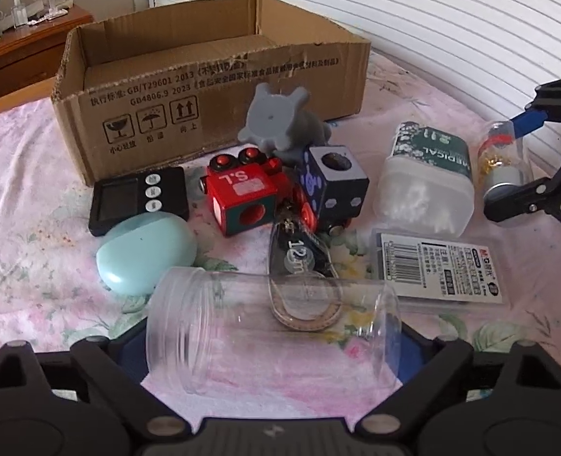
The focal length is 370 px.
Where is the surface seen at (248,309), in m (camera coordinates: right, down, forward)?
(-0.012, 0.031, 0.135)

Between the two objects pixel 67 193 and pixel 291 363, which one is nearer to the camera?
pixel 291 363

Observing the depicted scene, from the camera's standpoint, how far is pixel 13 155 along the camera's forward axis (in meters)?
0.28

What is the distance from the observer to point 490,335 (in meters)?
0.18

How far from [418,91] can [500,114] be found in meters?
0.20

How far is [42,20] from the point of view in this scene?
34.25 inches

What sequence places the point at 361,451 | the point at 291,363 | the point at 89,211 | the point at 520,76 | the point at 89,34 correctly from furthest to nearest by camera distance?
1. the point at 520,76
2. the point at 89,34
3. the point at 89,211
4. the point at 291,363
5. the point at 361,451

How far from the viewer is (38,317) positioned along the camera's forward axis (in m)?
0.17

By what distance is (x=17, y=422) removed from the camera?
0.160 ft

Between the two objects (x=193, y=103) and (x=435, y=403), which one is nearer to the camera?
(x=435, y=403)

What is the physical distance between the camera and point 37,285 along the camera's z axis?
0.19 metres

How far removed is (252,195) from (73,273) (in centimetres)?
12.2

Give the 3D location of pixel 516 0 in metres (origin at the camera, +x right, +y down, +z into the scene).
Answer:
(0.325, -0.312, 0.350)

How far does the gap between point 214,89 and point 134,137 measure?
6.6 cm

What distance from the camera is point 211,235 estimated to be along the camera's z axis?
0.23m

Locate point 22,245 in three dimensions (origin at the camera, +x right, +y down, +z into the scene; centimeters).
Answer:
(-17.9, 1.2, 20.9)

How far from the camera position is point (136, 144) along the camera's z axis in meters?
0.24

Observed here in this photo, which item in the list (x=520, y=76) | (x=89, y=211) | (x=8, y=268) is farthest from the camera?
(x=520, y=76)

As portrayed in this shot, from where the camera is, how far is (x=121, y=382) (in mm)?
72

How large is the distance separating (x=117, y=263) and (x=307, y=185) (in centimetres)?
11.8

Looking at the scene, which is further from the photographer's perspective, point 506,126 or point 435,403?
point 506,126

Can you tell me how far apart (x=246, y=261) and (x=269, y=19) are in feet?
1.18

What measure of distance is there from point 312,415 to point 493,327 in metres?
0.12
